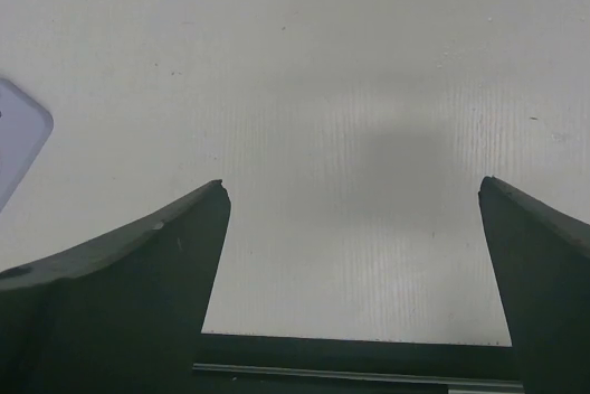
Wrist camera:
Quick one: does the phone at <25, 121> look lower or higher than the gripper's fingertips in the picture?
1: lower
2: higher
2
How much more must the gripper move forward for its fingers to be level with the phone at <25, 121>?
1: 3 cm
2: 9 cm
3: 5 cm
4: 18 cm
4
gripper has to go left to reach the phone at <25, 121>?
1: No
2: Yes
2
